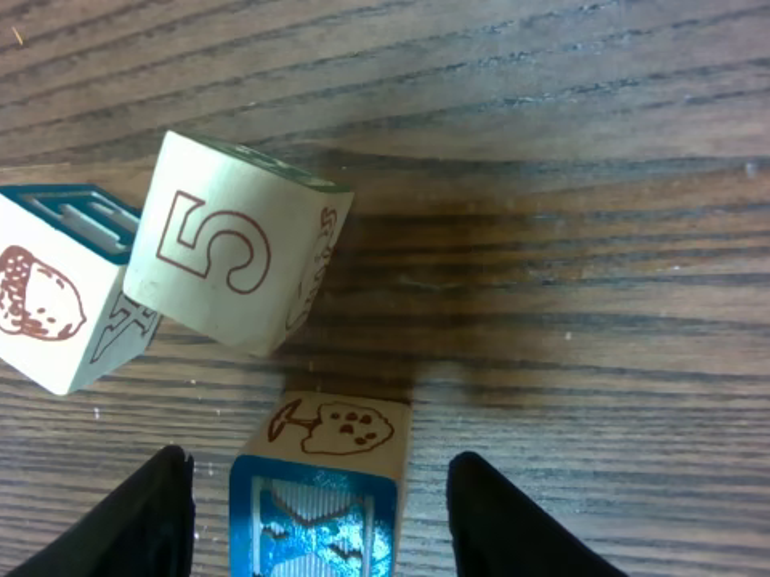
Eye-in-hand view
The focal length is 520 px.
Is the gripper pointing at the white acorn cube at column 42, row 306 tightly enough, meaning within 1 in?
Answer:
nope
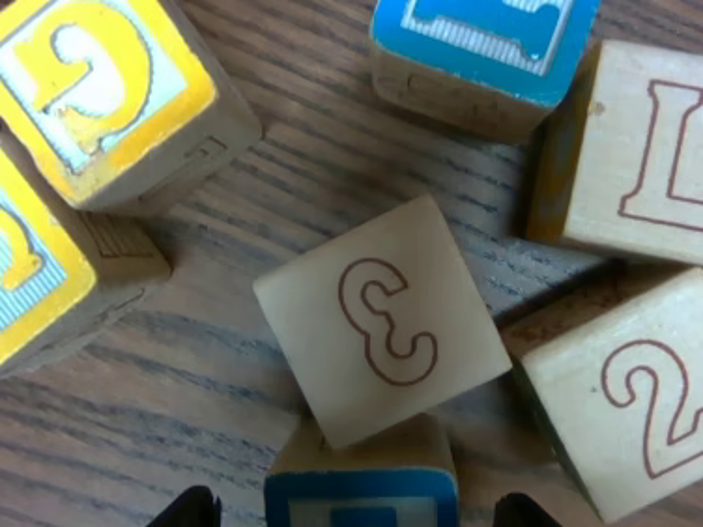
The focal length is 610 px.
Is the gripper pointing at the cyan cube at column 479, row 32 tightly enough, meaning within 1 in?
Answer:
nope
